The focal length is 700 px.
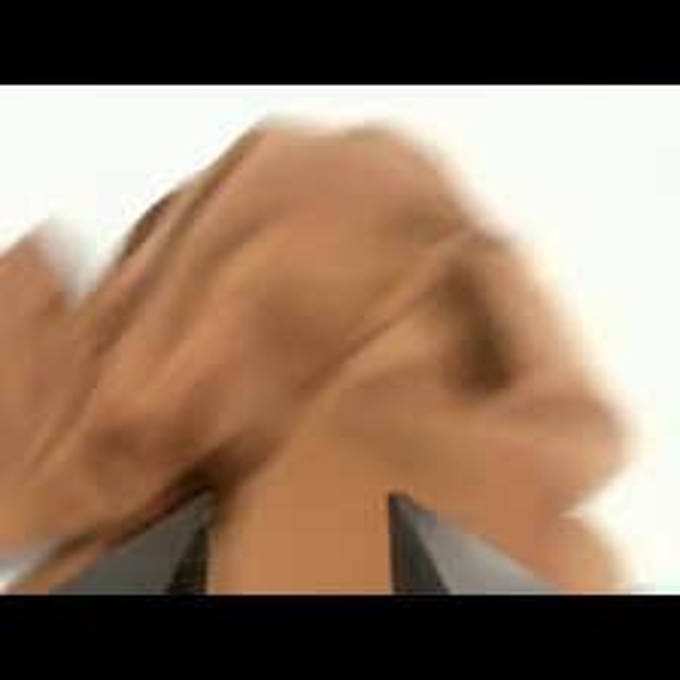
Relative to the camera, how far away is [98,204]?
0.363 m

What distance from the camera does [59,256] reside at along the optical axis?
1.149 ft

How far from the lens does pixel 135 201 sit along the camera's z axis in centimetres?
36.1

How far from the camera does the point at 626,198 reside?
387 mm

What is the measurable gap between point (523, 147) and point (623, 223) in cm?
6.9

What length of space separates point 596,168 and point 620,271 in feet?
0.202

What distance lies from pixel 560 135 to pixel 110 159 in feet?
0.816

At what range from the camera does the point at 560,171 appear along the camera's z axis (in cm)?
38.9

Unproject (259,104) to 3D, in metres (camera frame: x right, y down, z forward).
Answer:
(-0.019, -0.147, 0.375)

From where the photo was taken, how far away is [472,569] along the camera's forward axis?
5.62 inches

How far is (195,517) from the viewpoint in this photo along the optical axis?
172mm

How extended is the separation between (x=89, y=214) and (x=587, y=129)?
280 millimetres

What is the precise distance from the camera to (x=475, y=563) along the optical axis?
146mm

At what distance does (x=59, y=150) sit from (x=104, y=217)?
0.041 meters

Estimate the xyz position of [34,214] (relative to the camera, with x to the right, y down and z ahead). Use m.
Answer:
(-0.134, -0.085, 0.360)

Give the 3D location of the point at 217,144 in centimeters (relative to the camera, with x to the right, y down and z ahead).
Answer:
(-4.2, -12.5, 37.1)

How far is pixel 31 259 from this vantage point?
34.4cm
